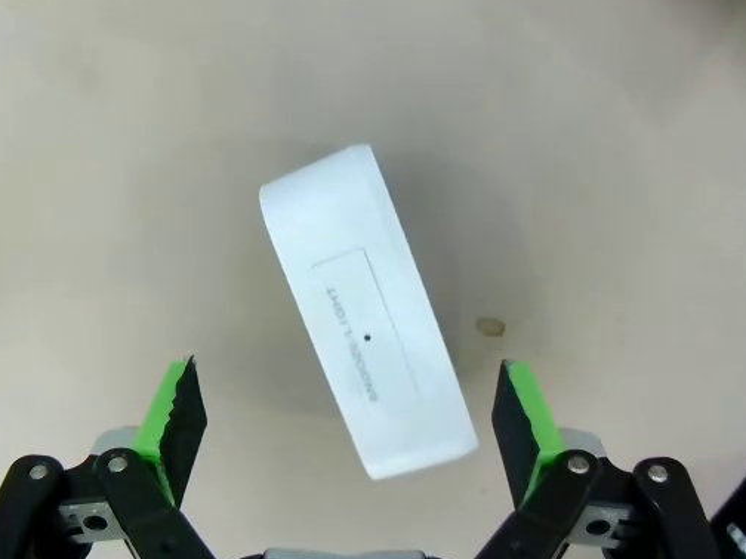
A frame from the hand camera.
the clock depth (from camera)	195 mm.
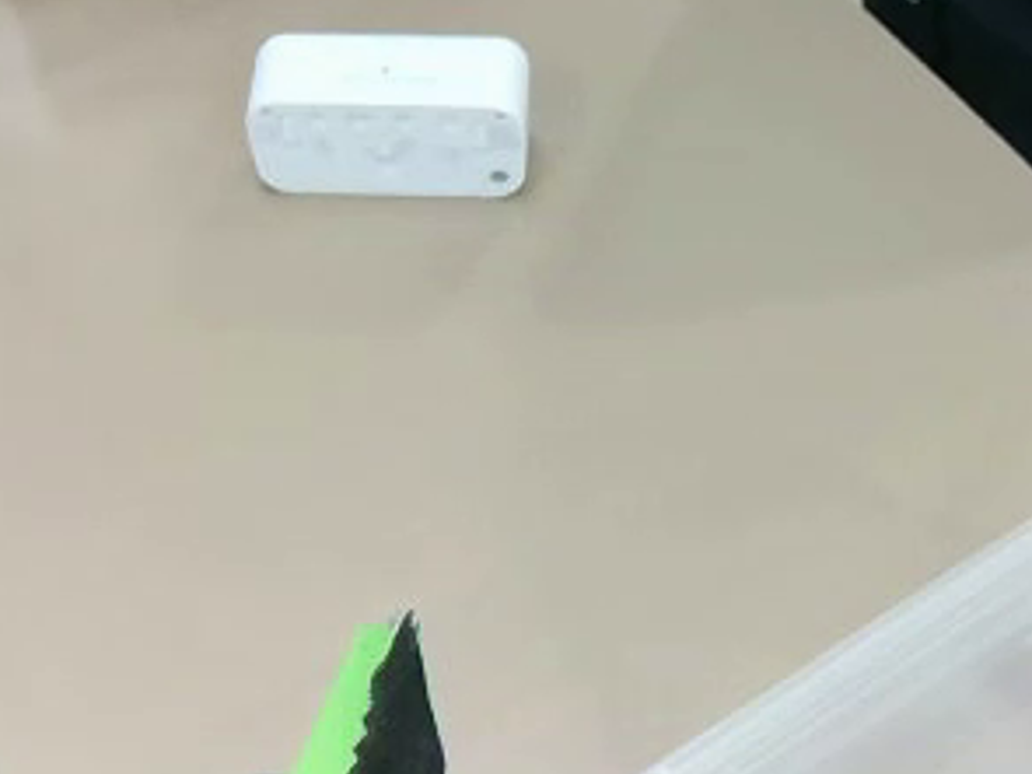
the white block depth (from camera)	581 mm.
